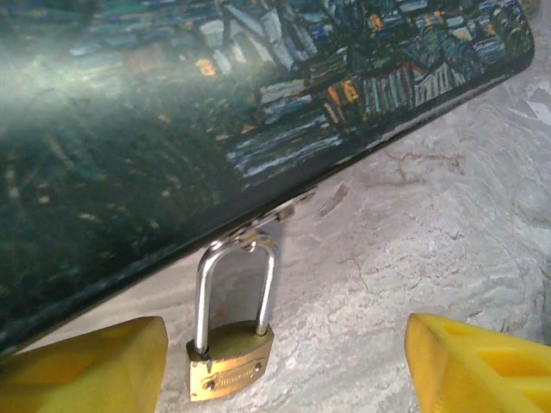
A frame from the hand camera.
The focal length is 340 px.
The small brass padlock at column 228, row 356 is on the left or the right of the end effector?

Left for the small brass padlock at column 228, row 356.

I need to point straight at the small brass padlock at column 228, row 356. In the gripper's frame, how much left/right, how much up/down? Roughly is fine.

Move 2 cm to the left and 2 cm down.

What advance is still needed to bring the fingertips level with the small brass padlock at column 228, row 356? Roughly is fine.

About 1 cm along the axis.

